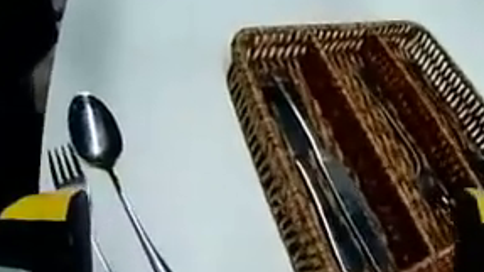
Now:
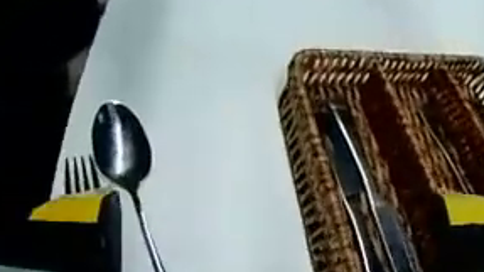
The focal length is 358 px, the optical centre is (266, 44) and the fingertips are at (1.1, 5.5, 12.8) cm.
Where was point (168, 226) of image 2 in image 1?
[145, 198]
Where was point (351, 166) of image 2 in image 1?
[298, 129]
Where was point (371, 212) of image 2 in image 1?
[320, 166]
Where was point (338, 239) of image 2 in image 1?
[288, 186]
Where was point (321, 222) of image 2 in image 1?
[274, 176]
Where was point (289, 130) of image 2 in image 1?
[238, 101]
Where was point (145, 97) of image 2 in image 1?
[109, 89]
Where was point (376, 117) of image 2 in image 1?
[317, 83]
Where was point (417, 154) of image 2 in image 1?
[353, 111]
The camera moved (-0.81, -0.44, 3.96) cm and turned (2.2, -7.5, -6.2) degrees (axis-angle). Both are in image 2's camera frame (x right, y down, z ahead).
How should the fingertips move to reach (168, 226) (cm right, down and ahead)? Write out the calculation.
Same point in image 1: (145, 198)
Lens distortion: too large to triangulate
Depth by eye: about 21.3 cm
Right of the camera: about -6.6 cm
Down from the camera: about 12.3 cm
From the fingertips = (right, down, depth) - fingertips = (-6.6, 12.3, 21.3) - (1.1, 5.5, 12.8) = (-7.7, 6.8, 8.5) cm
If I closed now, would that point be between the fingertips? no
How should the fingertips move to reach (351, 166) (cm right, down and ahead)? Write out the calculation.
Same point in image 1: (298, 129)
Lens distortion: too large to triangulate
Depth by eye: about 27.4 cm
Right of the camera: about 6.9 cm
Down from the camera: about 10.0 cm
From the fingertips = (right, down, depth) - fingertips = (6.9, 10.0, 27.4) - (1.1, 5.5, 12.8) = (5.8, 4.5, 14.6) cm
If I closed now, would that point be between the fingertips? no
